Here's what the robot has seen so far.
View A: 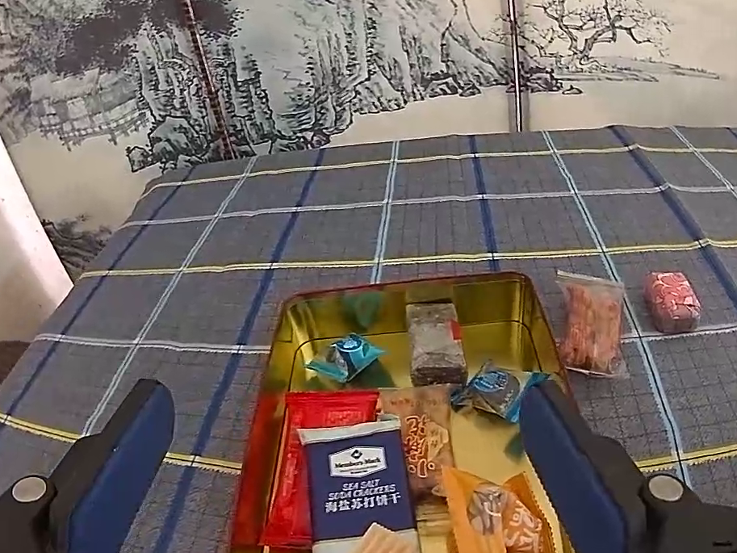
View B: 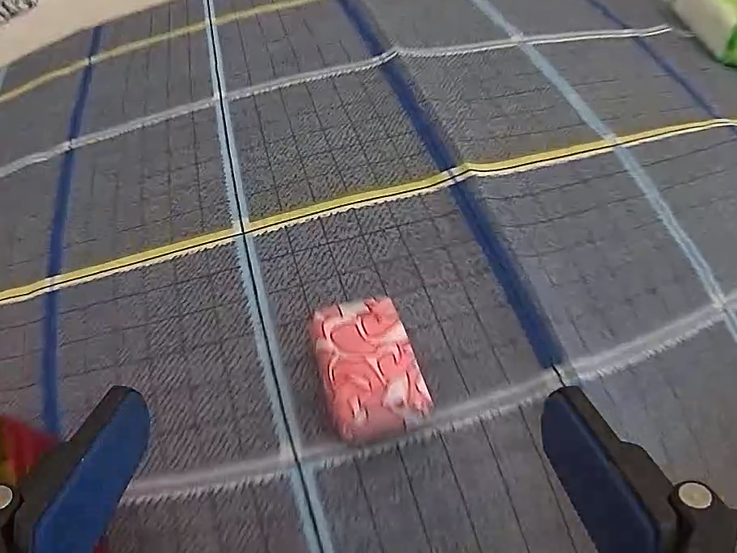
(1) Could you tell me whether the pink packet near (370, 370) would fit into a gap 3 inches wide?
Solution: yes
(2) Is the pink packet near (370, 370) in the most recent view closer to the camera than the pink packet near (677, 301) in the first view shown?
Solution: yes
